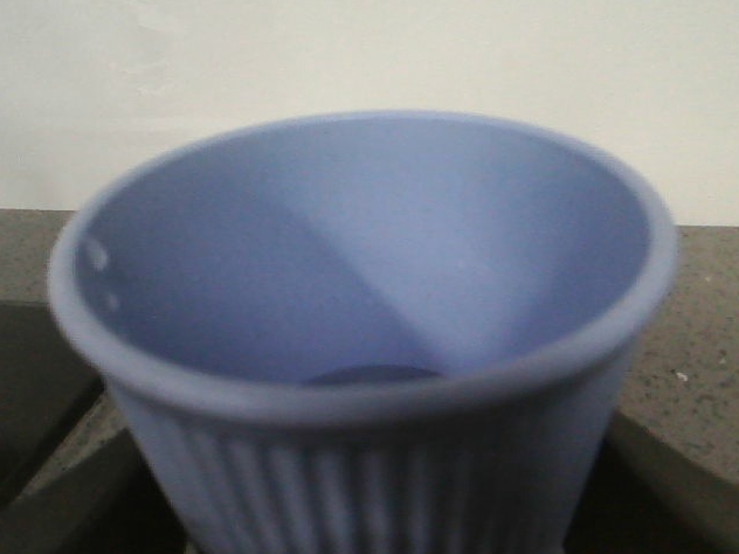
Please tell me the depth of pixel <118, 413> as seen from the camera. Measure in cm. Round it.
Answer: Roughly 21 centimetres from the viewpoint.
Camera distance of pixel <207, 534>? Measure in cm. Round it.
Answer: 7 centimetres from the camera.
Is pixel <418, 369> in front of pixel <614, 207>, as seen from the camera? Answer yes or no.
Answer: No
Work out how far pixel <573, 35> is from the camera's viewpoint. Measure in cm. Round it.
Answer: Roughly 26 centimetres from the viewpoint.
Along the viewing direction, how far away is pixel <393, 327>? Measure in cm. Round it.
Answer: Roughly 13 centimetres from the viewpoint.
